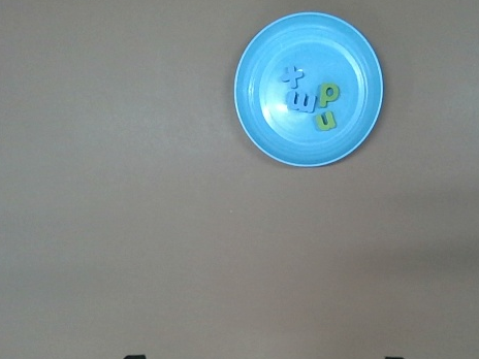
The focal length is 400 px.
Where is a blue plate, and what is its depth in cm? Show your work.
Position in the image: (309, 82)
Edges: (308, 12), (308, 165)
Apparent size = 165 - 12 = 153 px
Physical size ≈ 19.8 cm
Distance from the camera = focal length × physical size / apparent size = 400 × 19.8 / 153 = 51.8 cm
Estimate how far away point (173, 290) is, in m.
0.626
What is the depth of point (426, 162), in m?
0.564
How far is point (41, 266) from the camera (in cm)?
63.3
